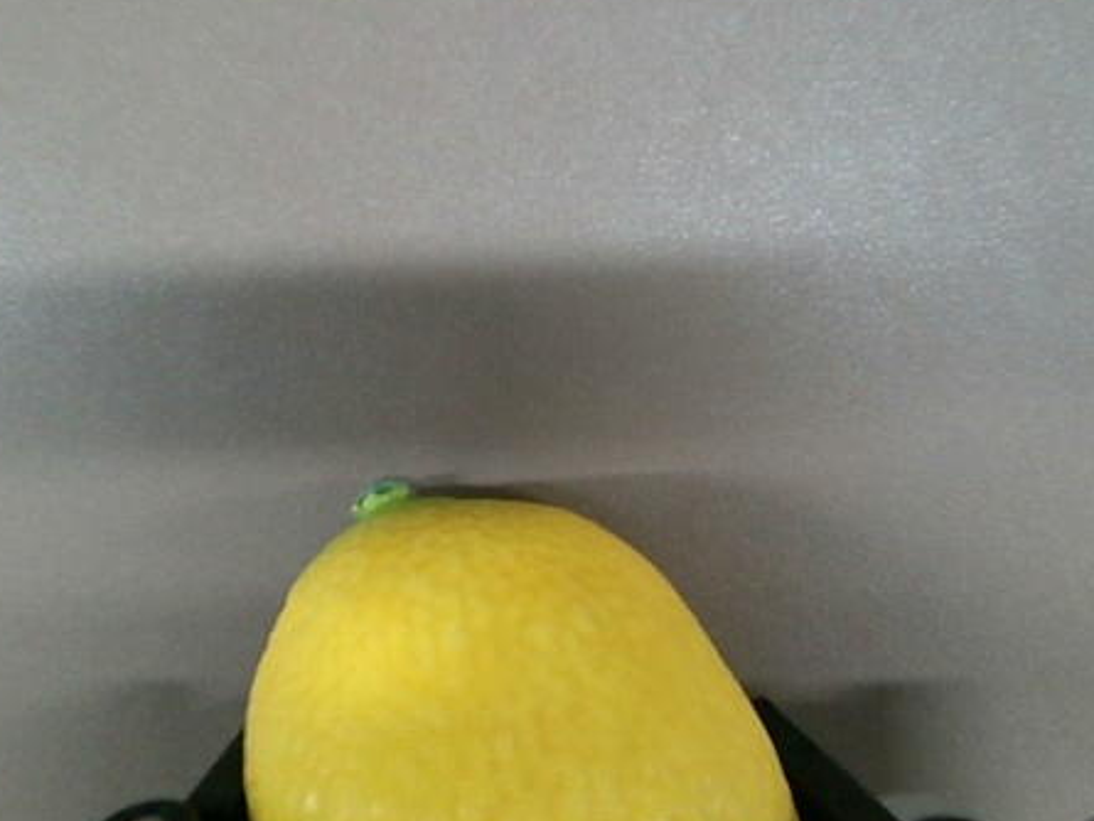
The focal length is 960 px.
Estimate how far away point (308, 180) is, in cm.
14.1
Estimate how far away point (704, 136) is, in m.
0.138
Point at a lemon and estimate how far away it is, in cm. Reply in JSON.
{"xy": [507, 748], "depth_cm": 10.3}
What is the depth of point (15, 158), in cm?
14.3
